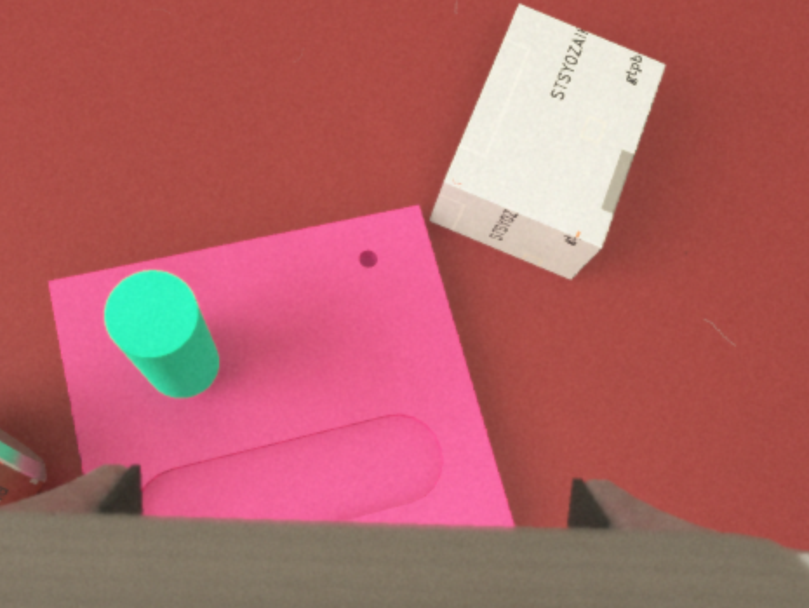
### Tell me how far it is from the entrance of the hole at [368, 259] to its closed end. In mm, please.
7

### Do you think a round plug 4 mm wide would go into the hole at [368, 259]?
yes

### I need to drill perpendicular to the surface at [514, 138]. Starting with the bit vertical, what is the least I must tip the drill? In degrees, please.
0

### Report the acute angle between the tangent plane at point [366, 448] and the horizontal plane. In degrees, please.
0

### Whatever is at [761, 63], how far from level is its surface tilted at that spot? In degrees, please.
0

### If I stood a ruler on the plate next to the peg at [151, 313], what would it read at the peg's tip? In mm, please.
63

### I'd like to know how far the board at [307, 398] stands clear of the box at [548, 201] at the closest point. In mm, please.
5

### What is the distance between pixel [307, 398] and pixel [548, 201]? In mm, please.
123

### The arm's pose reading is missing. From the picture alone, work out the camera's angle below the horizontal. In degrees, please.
70

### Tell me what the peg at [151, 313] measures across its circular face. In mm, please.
28

